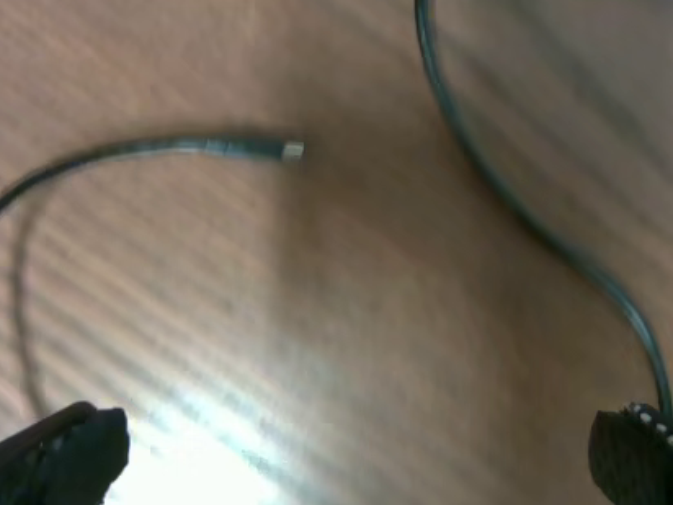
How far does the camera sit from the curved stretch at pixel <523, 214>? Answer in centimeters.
18.9
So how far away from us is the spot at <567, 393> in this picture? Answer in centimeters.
18.8
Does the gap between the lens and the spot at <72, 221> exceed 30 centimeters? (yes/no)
No
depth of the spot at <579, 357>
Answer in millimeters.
188
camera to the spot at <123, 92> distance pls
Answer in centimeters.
18.9
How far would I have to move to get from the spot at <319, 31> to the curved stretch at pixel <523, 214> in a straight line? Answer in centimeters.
9.9
